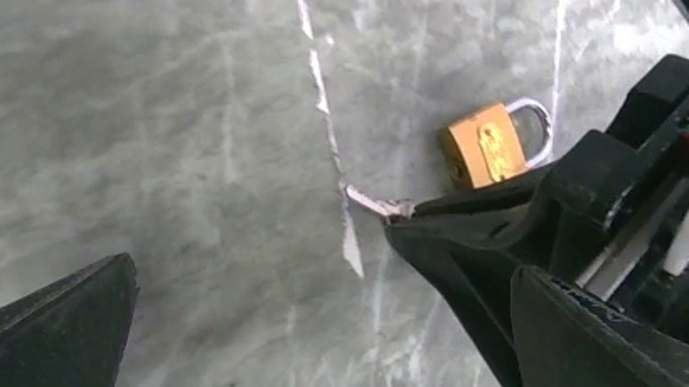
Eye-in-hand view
After spinning the image half a turn, is the padlock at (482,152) on the right-hand side?
No.
Which direction, right or left, do you sweep the padlock to get it closer to the gripper, as the camera sees it?
Left.
